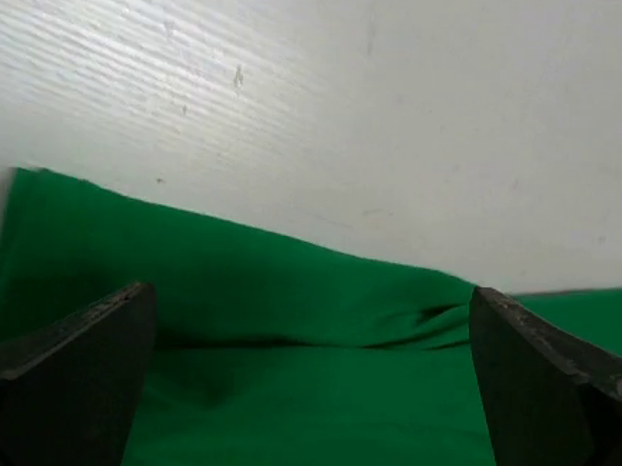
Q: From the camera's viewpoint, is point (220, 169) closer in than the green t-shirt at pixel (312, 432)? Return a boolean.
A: true
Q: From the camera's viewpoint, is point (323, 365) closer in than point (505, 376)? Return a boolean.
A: false
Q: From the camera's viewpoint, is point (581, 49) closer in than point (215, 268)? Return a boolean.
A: false
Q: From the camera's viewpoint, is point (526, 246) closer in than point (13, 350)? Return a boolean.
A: false
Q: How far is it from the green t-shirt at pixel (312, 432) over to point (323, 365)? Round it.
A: approximately 4 centimeters
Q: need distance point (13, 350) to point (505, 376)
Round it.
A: approximately 9 centimeters
